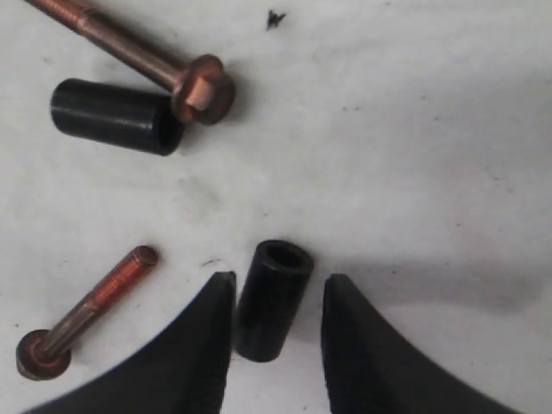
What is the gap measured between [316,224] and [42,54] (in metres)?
0.105

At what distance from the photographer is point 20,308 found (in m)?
0.174

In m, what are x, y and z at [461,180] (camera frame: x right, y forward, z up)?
(0.049, 0.115, 0.002)

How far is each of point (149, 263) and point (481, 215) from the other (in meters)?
0.104

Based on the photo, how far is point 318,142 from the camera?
0.403 feet

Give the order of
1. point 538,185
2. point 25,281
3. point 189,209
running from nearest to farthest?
point 538,185
point 189,209
point 25,281

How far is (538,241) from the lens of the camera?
114mm

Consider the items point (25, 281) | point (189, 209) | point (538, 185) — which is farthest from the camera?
point (25, 281)

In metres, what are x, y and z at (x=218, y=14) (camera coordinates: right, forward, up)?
(-0.018, 0.121, 0.050)

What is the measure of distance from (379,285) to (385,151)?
41 mm

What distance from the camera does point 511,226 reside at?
0.377ft

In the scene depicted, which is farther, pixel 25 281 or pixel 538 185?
pixel 25 281

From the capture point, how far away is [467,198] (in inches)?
4.56

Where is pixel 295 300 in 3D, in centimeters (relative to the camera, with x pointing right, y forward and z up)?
(0.4, 12.3, -3.2)

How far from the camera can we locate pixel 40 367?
15.9cm

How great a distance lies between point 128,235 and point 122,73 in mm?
55

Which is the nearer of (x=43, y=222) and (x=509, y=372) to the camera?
(x=509, y=372)

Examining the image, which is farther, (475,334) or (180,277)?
(180,277)

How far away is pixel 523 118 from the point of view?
10.7cm

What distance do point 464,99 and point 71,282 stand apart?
15.0cm

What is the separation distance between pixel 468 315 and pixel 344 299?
5.0 centimetres

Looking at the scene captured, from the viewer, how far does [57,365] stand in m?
0.164

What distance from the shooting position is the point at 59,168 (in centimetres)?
15.0
